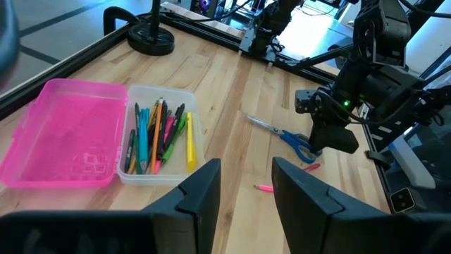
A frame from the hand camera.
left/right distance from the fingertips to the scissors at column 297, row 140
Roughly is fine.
right 15 centimetres
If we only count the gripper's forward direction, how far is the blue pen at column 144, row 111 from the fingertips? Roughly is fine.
about 32 centimetres
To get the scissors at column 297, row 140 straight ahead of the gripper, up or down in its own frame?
down
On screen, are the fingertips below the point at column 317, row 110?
yes
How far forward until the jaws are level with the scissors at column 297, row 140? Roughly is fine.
about 38 centimetres
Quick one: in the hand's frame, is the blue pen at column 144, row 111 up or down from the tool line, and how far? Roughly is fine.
down 6 centimetres
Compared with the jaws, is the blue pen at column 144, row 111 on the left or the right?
left
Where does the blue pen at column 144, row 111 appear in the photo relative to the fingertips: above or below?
above
